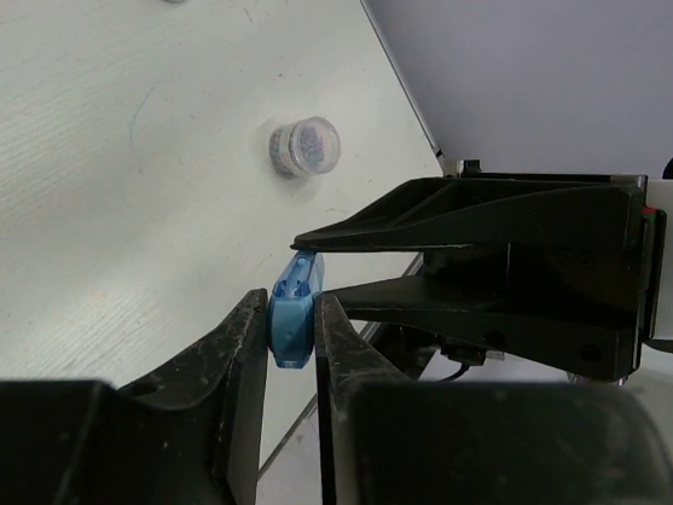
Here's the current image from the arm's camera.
Operator: Can you tell me whether point (607,227) or point (361,62) is closer to the camera?
Robot: point (607,227)
Operator: Which one is more distant from the lens: point (122,215) or point (278,207)?
Robot: point (278,207)
Operator: Can you tell how far point (93,276) is from the camera?
Robot: approx. 374 mm
